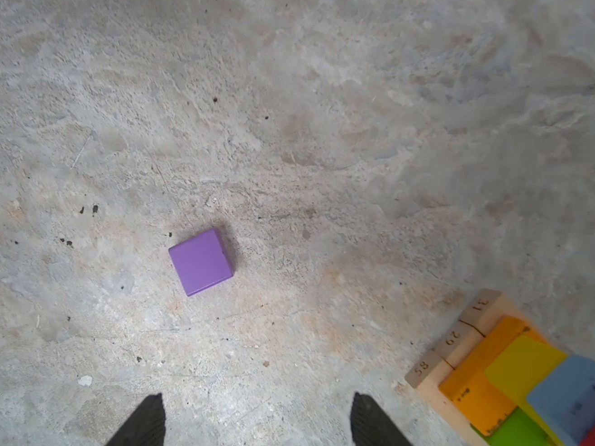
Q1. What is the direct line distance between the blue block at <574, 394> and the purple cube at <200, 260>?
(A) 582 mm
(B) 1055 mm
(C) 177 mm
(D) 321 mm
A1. C

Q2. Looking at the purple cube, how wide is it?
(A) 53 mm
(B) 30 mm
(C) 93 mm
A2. B

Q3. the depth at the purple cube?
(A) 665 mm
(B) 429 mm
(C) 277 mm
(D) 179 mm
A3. D

